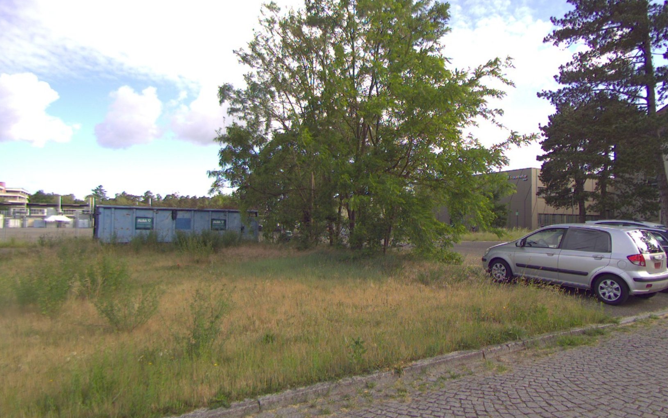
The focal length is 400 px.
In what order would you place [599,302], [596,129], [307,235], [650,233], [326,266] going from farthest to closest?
[596,129]
[307,235]
[326,266]
[650,233]
[599,302]

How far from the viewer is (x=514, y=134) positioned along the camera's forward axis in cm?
1165

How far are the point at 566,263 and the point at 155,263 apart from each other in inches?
412

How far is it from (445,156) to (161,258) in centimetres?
910

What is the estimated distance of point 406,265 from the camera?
1050 cm

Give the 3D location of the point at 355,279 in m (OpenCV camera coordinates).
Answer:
(0.48, 1.57, 9.27)

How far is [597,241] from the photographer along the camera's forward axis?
7936mm

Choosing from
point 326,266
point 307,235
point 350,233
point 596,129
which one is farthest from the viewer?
point 596,129

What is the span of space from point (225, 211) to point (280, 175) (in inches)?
156

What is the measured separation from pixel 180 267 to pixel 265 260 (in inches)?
89.9

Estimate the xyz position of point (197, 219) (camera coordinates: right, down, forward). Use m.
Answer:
(-5.94, 0.44, 17.66)

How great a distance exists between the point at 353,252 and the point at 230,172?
22.5ft

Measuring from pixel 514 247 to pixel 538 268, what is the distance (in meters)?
0.72

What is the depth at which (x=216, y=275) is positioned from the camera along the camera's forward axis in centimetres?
955

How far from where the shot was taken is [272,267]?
10015mm

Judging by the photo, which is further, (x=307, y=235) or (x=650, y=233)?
(x=307, y=235)

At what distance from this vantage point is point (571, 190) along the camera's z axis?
47.3 meters

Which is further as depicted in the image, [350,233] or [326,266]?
[350,233]

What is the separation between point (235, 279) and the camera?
29.7 feet

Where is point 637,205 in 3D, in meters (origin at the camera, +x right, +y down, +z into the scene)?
(34.30, -0.39, 44.72)

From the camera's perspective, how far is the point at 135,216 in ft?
53.7

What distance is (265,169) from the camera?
11.9 meters

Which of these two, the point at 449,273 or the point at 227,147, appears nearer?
the point at 449,273
